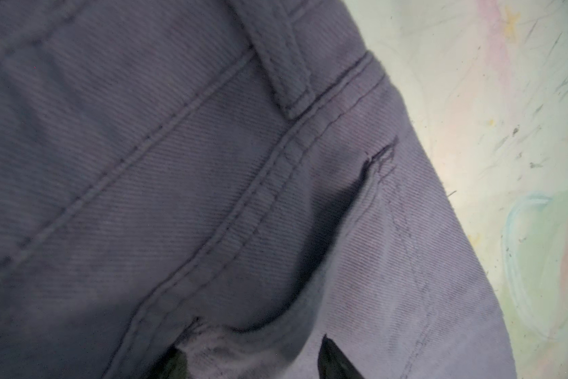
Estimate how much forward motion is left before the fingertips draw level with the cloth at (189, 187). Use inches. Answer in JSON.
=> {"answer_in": 0.4}
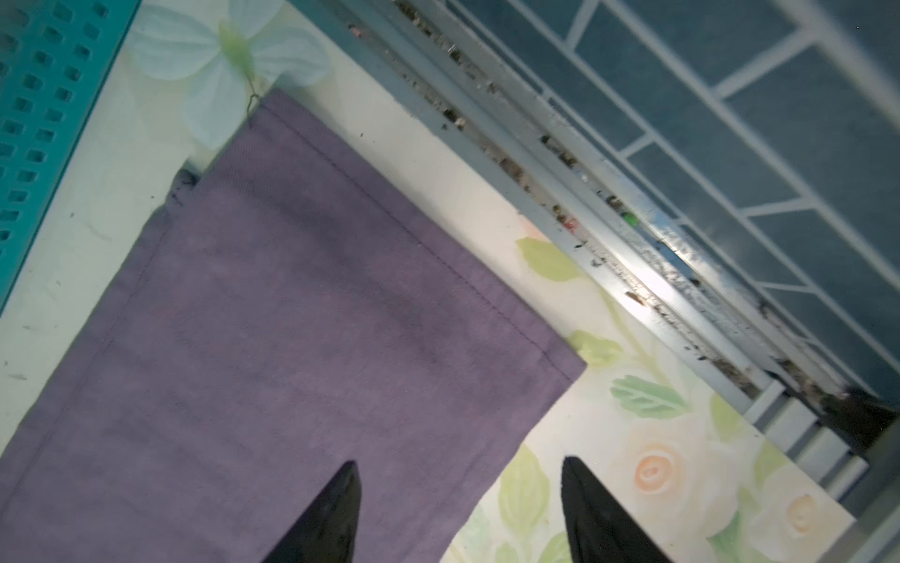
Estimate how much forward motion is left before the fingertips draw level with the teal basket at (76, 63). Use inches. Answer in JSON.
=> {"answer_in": 5.0}
